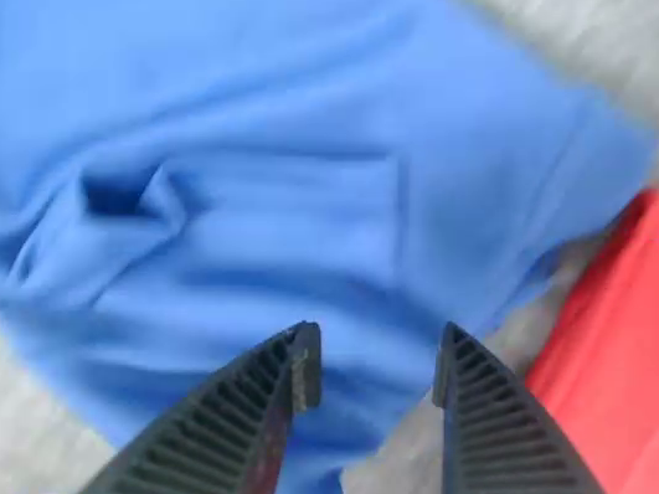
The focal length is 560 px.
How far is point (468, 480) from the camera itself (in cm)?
8.3

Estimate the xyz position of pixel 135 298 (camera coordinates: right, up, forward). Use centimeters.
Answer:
(-6.1, -1.6, 18.1)

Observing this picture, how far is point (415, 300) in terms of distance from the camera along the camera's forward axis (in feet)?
0.598

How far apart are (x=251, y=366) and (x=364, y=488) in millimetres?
124

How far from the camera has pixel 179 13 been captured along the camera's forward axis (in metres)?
0.158

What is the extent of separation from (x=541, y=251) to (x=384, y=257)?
0.049 metres

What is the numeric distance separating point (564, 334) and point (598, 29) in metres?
0.092

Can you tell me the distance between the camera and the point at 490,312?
7.02 inches

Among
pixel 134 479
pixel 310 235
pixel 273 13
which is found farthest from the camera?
pixel 310 235

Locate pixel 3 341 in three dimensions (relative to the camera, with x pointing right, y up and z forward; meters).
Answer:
(-0.108, -0.031, 0.191)

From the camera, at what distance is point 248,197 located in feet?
0.575

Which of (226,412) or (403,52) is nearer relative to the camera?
(226,412)

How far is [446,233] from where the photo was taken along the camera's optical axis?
6.97 inches

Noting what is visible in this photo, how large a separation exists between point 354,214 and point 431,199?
2.5cm

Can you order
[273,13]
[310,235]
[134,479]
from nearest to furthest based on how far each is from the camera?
[134,479] < [273,13] < [310,235]

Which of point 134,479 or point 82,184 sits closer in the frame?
point 134,479

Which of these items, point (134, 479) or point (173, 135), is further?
point (173, 135)

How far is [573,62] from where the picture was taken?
0.535 feet

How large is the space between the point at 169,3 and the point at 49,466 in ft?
0.545

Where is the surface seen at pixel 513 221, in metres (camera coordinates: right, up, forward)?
(0.057, 0.008, 0.172)

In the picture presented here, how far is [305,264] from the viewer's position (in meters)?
0.182

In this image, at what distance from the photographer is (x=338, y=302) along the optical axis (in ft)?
0.598

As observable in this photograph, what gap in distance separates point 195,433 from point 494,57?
0.431ft
